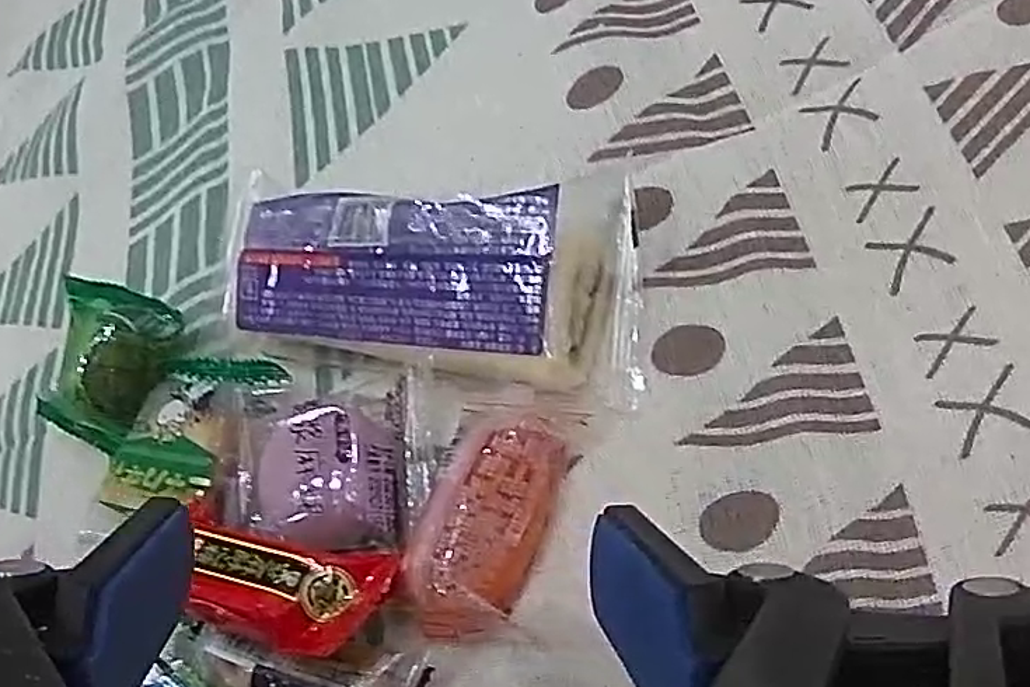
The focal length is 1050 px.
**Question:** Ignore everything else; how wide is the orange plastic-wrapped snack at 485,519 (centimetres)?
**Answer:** It's about 2.9 centimetres across.

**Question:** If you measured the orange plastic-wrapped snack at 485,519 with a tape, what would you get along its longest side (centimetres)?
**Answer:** Approximately 5.8 centimetres.

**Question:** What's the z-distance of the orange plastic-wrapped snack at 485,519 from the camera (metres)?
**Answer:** 0.232 metres.

